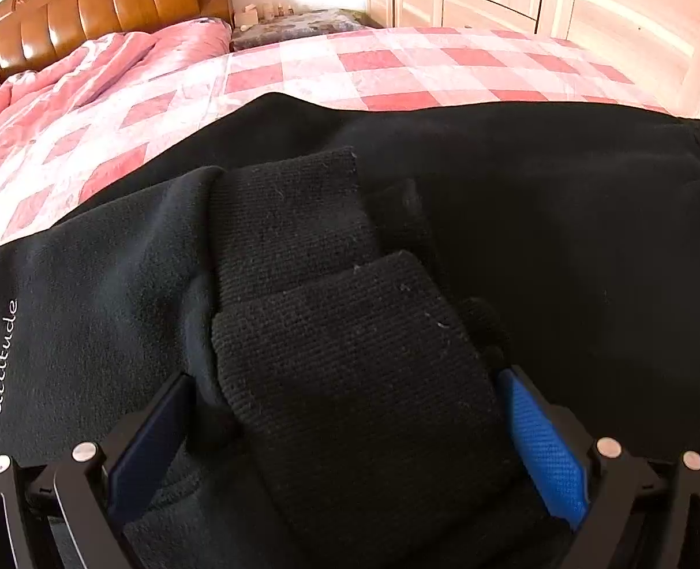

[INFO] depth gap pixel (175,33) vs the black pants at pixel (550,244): 765 mm
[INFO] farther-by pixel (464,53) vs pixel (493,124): 123 mm
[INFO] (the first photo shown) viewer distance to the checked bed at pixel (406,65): 290 mm
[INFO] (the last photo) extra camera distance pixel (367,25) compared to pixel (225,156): 1021 mm
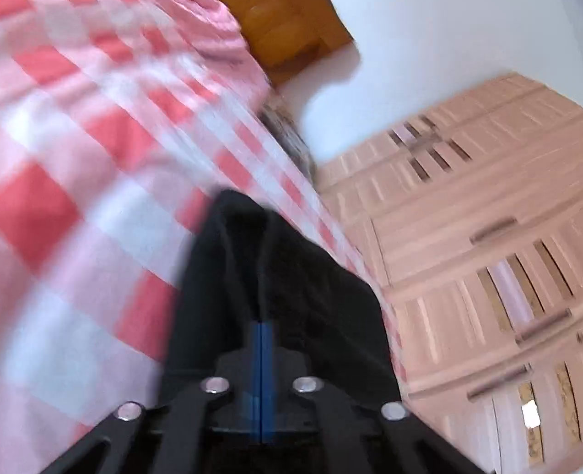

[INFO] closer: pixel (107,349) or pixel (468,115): pixel (107,349)
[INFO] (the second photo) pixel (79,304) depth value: 119 mm
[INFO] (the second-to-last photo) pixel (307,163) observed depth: 123 mm
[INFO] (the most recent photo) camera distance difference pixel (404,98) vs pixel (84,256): 1473 mm
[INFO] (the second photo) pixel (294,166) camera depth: 545 mm
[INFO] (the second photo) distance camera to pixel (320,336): 218 mm
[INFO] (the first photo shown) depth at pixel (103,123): 283 mm
